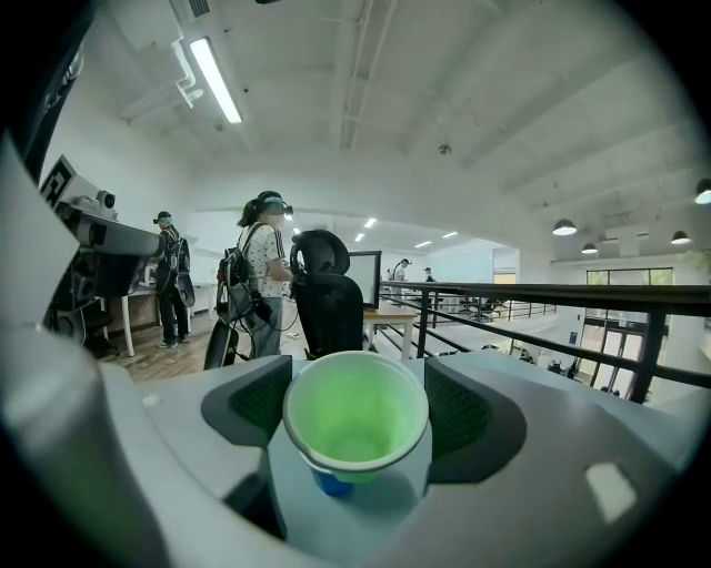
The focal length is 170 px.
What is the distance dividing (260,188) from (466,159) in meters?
4.165

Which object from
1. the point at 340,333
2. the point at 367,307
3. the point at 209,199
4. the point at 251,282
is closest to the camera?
the point at 340,333

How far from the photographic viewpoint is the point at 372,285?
130.9cm

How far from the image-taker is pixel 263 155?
2.520m

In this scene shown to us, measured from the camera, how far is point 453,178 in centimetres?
311.1

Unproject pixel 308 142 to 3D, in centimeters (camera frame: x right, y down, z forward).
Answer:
(-88.9, -257.1, 261.1)

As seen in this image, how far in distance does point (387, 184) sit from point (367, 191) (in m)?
0.433

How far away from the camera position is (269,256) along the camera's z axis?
0.960 metres

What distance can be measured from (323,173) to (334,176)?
21.3cm

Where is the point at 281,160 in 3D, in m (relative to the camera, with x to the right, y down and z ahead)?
(-1.364, -2.187, 2.593)

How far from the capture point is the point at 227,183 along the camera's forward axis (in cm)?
245.6

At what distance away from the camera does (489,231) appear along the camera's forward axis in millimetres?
3480

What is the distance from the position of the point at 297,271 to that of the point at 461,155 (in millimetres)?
4082

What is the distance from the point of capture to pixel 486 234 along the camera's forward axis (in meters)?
3.475

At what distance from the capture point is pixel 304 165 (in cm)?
268.0

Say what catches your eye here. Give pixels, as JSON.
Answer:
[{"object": "blue cup", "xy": [326, 484]}, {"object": "green cup", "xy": [357, 427]}]

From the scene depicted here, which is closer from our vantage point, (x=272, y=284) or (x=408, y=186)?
(x=272, y=284)

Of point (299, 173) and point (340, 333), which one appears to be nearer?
point (340, 333)
